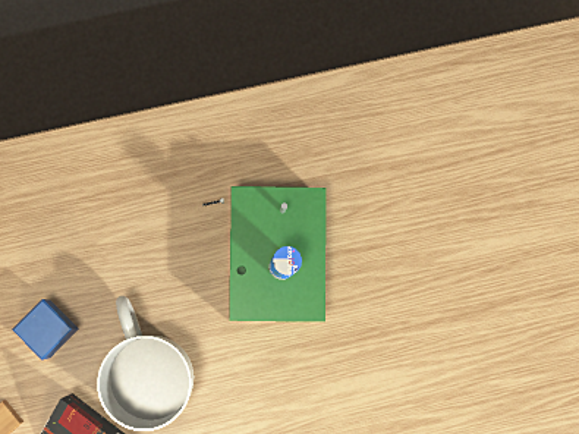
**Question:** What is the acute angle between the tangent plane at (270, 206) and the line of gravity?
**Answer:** 90 degrees

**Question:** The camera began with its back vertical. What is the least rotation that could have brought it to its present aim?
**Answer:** 82 degrees

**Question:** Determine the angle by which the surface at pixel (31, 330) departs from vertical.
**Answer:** 90 degrees

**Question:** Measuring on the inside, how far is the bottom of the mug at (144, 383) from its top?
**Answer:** 2.4 inches

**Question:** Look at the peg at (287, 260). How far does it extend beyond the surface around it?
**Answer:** 2.7 inches

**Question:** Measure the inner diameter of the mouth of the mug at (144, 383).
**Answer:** 2.8 inches

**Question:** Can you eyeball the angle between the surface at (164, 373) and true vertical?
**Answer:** 90 degrees

